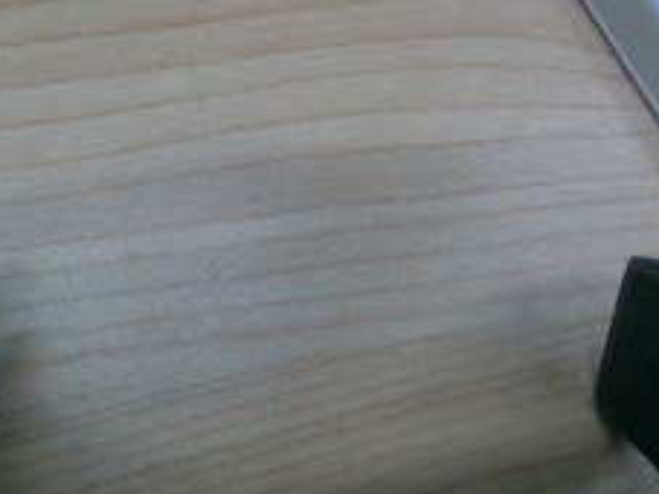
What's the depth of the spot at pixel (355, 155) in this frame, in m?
0.12

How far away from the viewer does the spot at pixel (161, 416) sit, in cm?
9

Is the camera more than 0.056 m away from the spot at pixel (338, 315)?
Yes.

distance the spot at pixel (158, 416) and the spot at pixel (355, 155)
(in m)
0.06

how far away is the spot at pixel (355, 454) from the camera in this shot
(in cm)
9

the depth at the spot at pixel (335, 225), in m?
0.11

